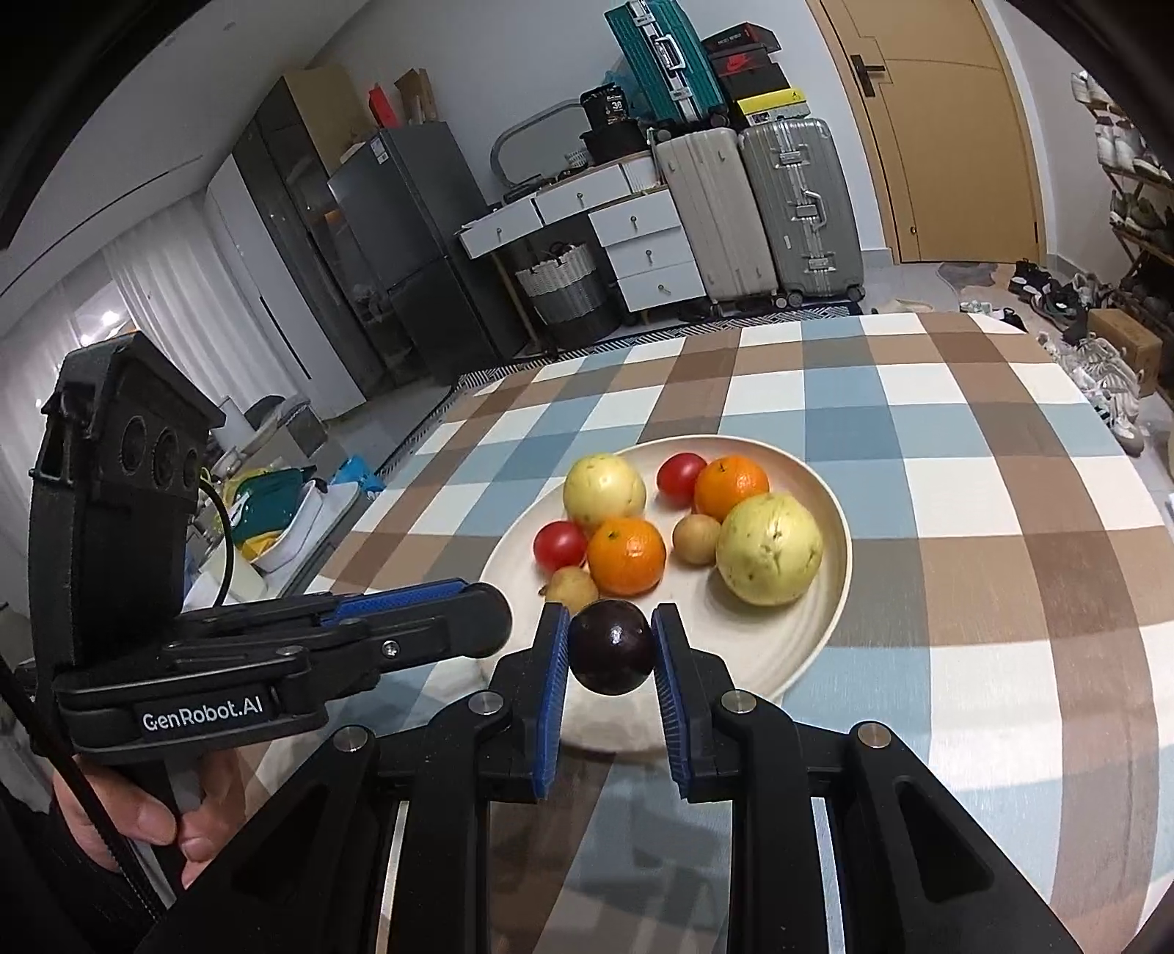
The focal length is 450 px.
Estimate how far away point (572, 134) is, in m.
1.666
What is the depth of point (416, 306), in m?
2.203
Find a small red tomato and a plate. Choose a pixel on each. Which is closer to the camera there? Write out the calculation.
Small red tomato: pixel (679, 472), depth ≈ 26.4 cm
Plate: pixel (768, 647), depth ≈ 18.7 cm
Comparison: 18.7 < 26.4
Closer to the camera: plate
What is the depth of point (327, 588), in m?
0.373
